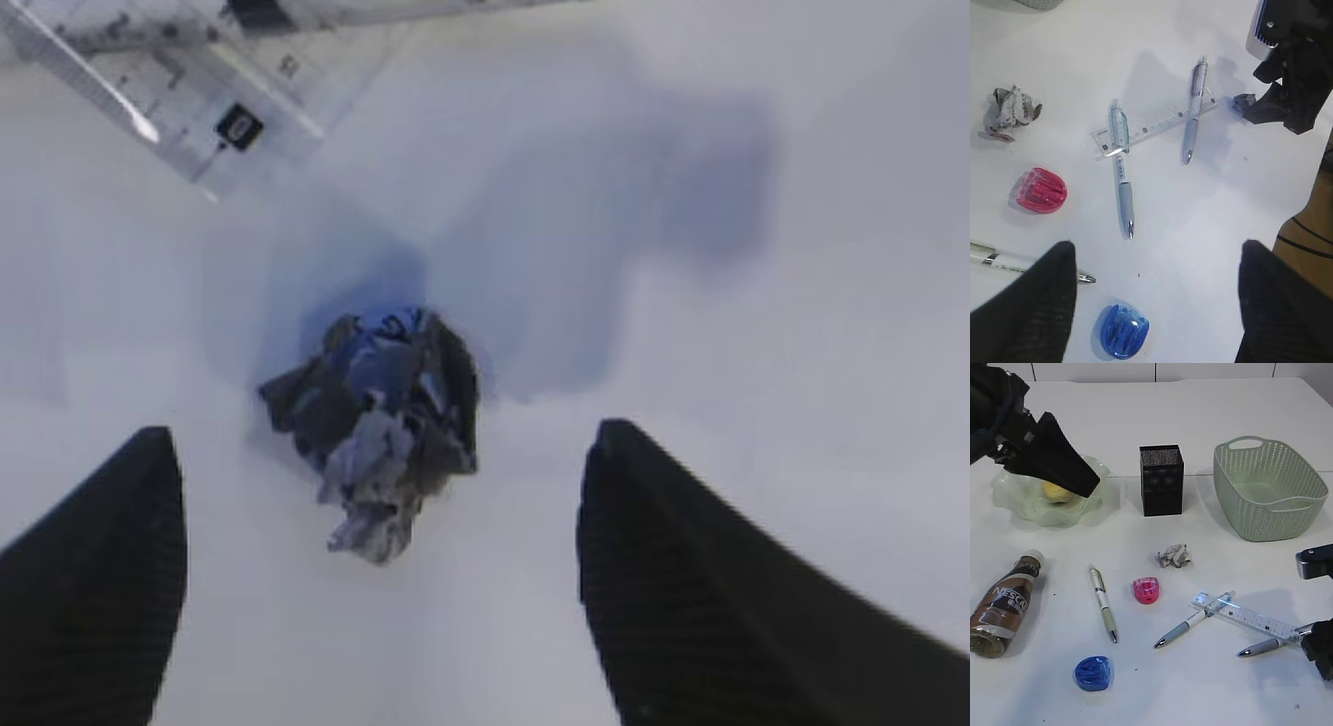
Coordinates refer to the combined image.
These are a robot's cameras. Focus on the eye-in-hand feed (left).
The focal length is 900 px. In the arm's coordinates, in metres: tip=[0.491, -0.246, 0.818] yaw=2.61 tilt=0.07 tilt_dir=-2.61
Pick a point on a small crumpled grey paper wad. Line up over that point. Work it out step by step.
Small crumpled grey paper wad: pixel (378, 428)
Going straight down, the gripper lands at: (376, 449)
Error right in the image ≈ 0.001 m
Error up in the image ≈ 0.003 m
Image right, in the arm's axes = (cos(yaw), sin(yaw)) = (cos(2.61), sin(2.61)) = (-0.862, 0.507)
Image up, in the arm's axes = (-sin(yaw), cos(yaw)) = (-0.507, -0.862)
Move = error right × image right + error up × image up = 0.001 × (-0.862, 0.507) + 0.003 × (-0.507, -0.862) = (-0.002, -0.002) m
New position = tip + move = (0.491, -0.246) + (-0.002, -0.002) = (0.489, -0.248) m
Distance to move = √((-0.002)² + (-0.002)²) = 0.003 m
Lined up before moving (within 0.02 m)? 0.003 < 0.02, so yes
